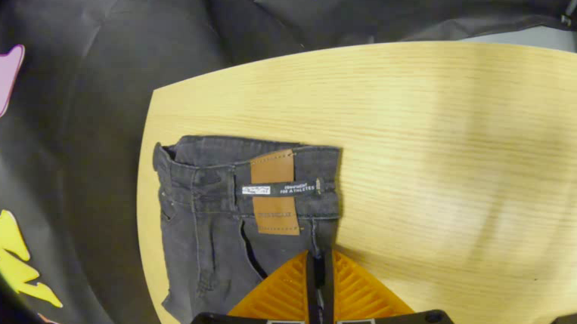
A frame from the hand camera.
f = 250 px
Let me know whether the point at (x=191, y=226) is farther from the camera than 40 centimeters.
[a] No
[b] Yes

[a] No

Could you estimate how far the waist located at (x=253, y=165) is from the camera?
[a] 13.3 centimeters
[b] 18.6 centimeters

[b] 18.6 centimeters

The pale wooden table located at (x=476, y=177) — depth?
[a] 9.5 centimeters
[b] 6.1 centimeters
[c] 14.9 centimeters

[a] 9.5 centimeters

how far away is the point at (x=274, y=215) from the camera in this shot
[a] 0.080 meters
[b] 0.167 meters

[b] 0.167 meters

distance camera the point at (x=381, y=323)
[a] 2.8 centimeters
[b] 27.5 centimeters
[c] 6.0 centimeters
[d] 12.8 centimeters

[c] 6.0 centimeters

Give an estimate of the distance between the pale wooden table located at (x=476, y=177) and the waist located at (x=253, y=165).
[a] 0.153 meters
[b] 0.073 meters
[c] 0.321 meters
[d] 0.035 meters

[a] 0.153 meters

